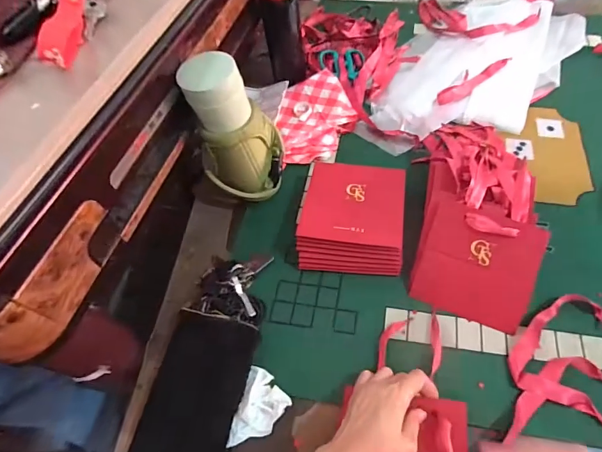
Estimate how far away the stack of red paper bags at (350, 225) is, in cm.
53.5
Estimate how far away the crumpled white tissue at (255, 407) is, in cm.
43.0
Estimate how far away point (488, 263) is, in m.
0.476
